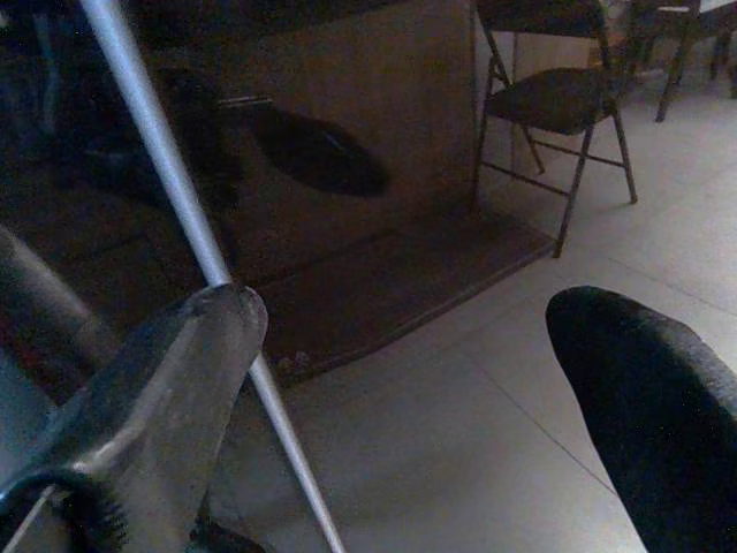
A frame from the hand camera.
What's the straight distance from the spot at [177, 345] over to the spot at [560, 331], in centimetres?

7.3 cm

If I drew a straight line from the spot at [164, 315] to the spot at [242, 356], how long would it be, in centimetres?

1.8 cm

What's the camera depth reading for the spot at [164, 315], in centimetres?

7.7 cm

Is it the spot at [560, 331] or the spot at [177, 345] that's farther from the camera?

the spot at [560, 331]

